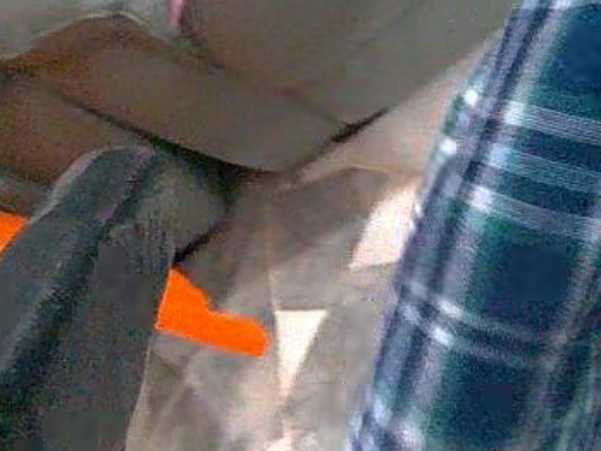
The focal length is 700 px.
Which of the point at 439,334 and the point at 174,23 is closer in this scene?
the point at 439,334

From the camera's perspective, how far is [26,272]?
0.225ft

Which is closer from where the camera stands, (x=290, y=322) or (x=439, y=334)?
(x=439, y=334)

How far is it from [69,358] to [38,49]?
78.9cm

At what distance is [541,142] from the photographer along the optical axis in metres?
0.075

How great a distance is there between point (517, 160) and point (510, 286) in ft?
0.046

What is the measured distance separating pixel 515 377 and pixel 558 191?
2.1cm

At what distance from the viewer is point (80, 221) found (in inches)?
2.99

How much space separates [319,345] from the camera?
0.998m

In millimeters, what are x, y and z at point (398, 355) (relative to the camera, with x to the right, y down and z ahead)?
(12, 15, 84)

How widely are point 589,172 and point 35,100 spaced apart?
868 mm

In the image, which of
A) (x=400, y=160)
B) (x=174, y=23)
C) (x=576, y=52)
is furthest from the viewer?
(x=400, y=160)

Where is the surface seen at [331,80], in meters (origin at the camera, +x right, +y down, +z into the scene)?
(0.040, -0.187, 0.881)

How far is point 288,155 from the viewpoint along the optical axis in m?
1.036

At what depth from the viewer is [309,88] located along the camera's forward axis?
88.6 centimetres

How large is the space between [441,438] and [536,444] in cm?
1.4

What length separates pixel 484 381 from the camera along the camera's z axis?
78 millimetres

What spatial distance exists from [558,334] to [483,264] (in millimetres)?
12

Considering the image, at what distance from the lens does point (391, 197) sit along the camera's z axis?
0.985 m

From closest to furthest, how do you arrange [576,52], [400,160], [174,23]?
[576,52] < [174,23] < [400,160]

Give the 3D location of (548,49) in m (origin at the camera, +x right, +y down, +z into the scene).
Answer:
(0.028, -0.020, 0.075)

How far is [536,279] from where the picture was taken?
2.98 inches

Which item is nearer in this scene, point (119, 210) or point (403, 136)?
point (119, 210)
